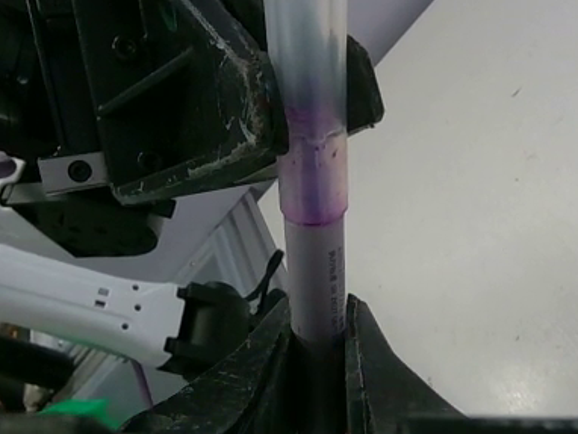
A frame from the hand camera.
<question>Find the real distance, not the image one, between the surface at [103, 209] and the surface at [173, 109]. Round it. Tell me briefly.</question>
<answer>About 0.14 metres apart.</answer>
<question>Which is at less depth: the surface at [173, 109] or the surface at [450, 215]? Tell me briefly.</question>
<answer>I'd say the surface at [173, 109].</answer>
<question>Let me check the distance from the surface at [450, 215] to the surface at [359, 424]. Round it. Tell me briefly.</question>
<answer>About 0.49 metres, straight-line.</answer>
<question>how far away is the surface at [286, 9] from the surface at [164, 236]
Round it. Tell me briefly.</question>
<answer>I get 0.78 metres.</answer>
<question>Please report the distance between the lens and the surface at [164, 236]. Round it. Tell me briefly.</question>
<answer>0.85 metres from the camera.</answer>
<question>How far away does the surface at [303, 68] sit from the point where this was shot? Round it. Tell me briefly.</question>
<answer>I'd estimate 0.09 metres.</answer>
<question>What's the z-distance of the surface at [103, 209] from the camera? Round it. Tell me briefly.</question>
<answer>The camera is 0.28 metres from the surface at [103, 209].</answer>
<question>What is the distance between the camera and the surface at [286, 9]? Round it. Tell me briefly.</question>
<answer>Around 0.09 metres.</answer>
